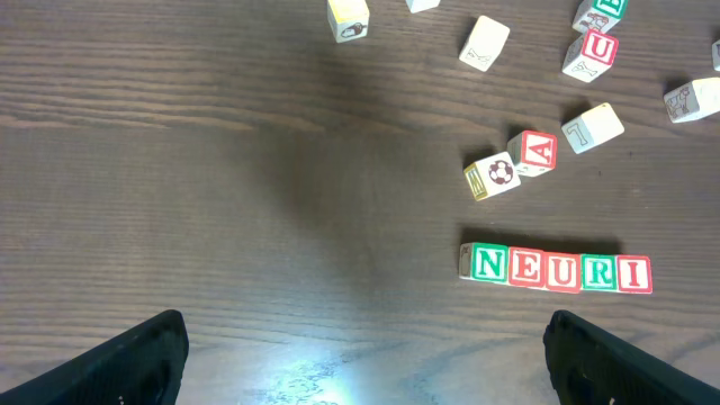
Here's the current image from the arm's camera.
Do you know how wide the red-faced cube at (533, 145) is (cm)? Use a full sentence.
To grasp the red-faced cube at (533, 145), the gripper must open about 3.7 cm.
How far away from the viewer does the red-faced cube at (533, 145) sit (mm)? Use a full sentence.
From the viewpoint of this photo, the red-faced cube at (533, 145) is 306 mm away.
